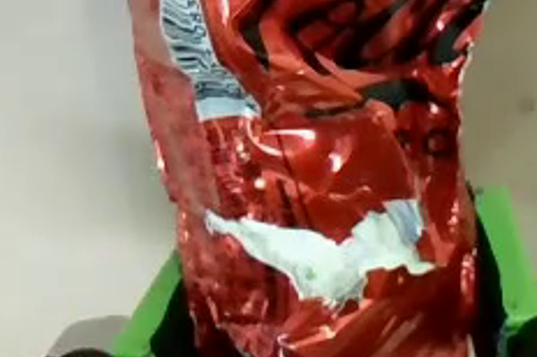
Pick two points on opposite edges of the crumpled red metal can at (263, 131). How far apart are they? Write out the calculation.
Physical size: about 4.1 cm
Edges: (153, 143), (459, 112)
Size in pixels = sqrt((459 - 153)^2 + (143 - 112)^2) = 308 px
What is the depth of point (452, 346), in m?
0.12
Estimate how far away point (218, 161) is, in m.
0.11
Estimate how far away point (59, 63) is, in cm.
17.0
